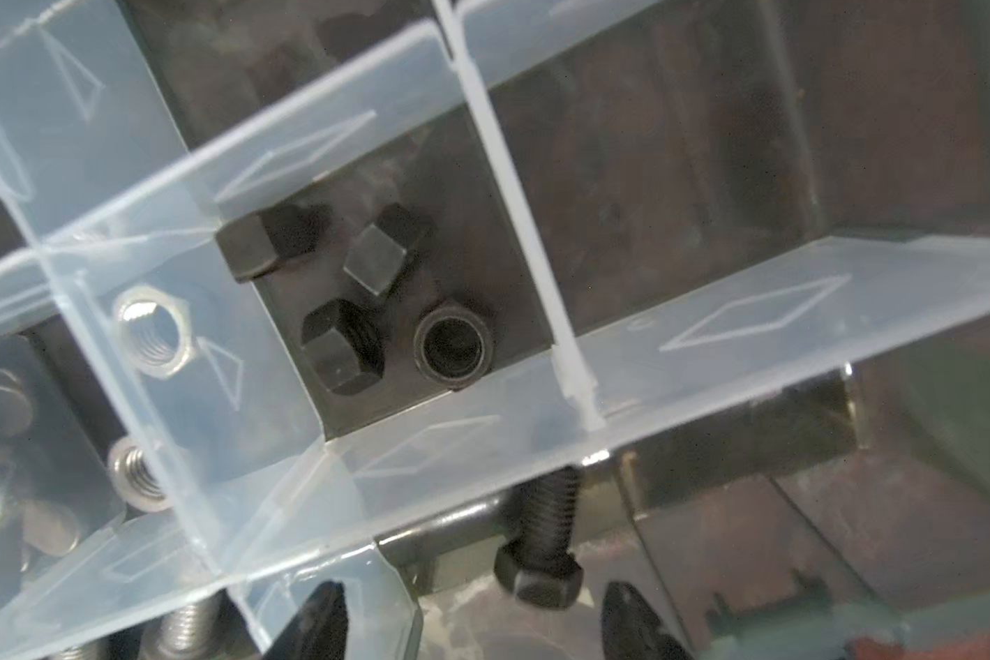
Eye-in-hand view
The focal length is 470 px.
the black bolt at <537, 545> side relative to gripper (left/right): right
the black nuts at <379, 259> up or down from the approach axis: up
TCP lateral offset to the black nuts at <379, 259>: left by 0.022 metres
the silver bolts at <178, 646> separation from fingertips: 0.108 metres
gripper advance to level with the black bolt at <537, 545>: 0.026 metres
